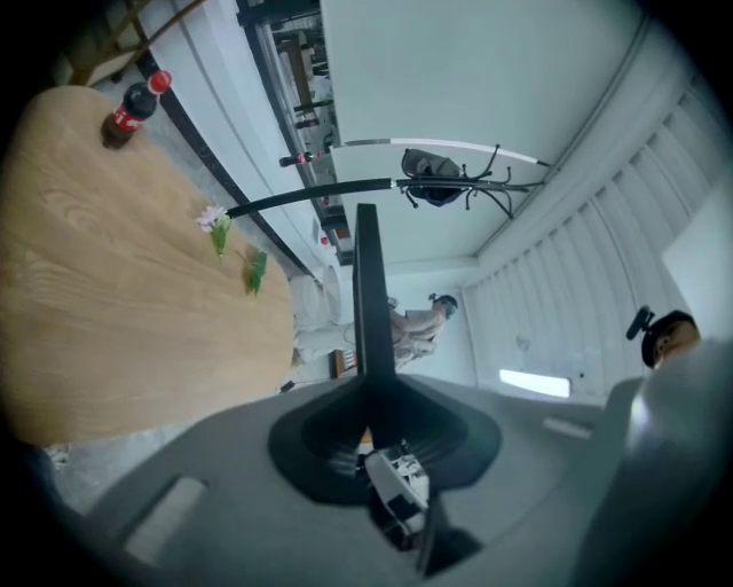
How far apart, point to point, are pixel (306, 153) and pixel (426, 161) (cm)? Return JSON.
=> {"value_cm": 68.1}
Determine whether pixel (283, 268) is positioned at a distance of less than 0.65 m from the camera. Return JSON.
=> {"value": false}
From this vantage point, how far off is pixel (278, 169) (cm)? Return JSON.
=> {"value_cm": 81.5}
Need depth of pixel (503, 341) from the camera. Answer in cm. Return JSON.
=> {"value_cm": 242.5}
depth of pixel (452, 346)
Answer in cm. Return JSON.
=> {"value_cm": 309.8}
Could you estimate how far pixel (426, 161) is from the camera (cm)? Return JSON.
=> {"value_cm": 64.7}
